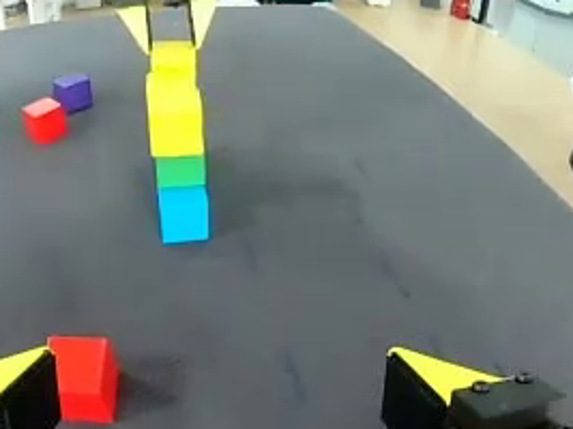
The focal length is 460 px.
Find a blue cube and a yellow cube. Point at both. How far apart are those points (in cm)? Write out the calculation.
Blue cube: at (183, 202), depth ≈ 27.8 cm
Yellow cube: at (172, 99), depth ≈ 25.7 cm
Offset in the image plane ≈ 6.0 cm
Depth offset = 27.8 - 25.7 = 2.1 cm
Distance = sqrt(offset in the image plane^2 + depth offset^2) = sqrt(6.0^2 + 2.1^2) = 6.4 cm
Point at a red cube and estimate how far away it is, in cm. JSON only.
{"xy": [86, 367], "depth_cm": 18.1}
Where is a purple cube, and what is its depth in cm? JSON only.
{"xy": [74, 93], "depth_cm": 42.6}
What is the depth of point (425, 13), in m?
4.057
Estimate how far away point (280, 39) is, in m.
0.630
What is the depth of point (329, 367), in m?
0.219
